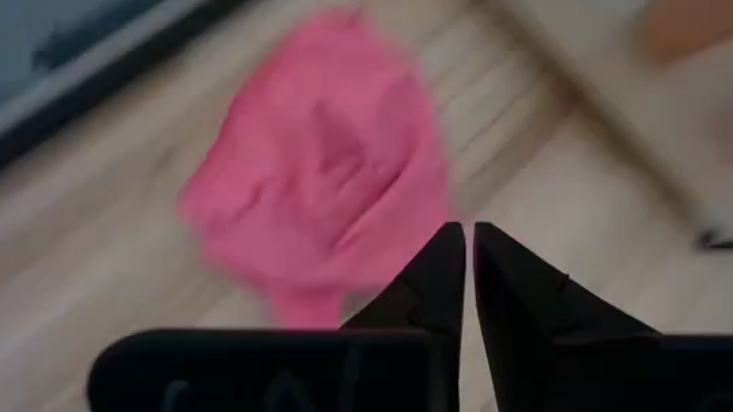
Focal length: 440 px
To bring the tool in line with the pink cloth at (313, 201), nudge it left.
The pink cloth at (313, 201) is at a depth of 34.4 cm.
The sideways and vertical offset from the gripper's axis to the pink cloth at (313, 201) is 10.0 cm to the left and 8.5 cm down.
